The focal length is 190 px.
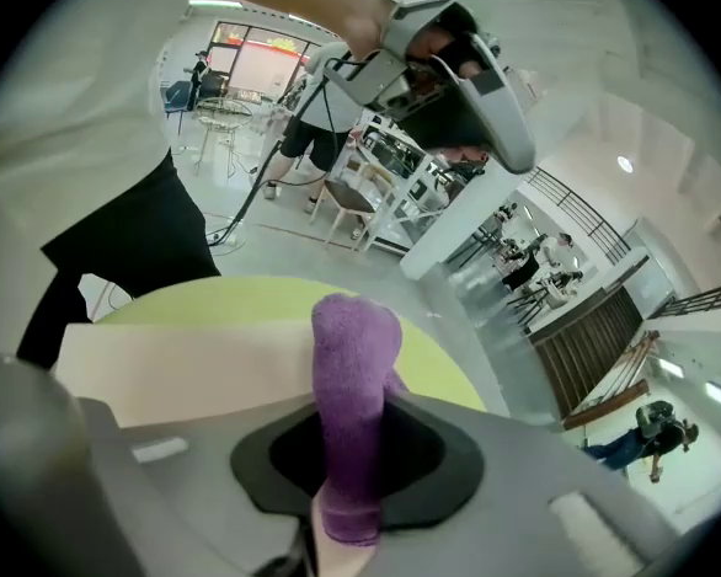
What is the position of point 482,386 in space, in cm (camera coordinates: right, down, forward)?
(94.1, 74.6, 115.2)

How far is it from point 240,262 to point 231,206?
26.92 inches

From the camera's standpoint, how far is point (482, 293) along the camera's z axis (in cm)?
201.8

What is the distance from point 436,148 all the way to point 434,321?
1.66m

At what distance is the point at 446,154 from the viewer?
149 millimetres

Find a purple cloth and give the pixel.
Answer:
[354,378]

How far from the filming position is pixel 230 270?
1.04 m

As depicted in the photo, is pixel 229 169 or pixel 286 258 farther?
pixel 229 169

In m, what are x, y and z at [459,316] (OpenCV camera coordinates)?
(0.850, 0.237, 1.459)

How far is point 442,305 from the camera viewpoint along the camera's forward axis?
5.326 feet

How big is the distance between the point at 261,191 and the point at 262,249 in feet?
2.81

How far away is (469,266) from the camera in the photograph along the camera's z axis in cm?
237.2

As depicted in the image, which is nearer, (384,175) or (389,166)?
(384,175)

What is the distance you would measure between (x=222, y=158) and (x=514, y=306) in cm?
484.2

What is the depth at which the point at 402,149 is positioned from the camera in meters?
1.85

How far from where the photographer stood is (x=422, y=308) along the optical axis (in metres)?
1.67

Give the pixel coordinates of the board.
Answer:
(177, 366)

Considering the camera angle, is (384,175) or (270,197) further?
(270,197)

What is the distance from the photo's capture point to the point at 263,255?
48.02 inches
